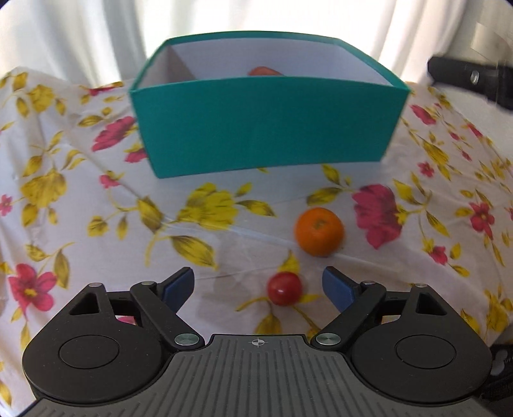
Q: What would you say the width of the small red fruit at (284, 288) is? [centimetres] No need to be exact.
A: Just about 3 cm.
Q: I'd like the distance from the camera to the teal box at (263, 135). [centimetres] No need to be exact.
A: I'd say 22 cm.
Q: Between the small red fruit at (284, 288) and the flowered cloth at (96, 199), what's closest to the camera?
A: The small red fruit, by the look of it.
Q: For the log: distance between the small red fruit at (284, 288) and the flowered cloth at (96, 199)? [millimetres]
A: Roughly 216 mm in a straight line.
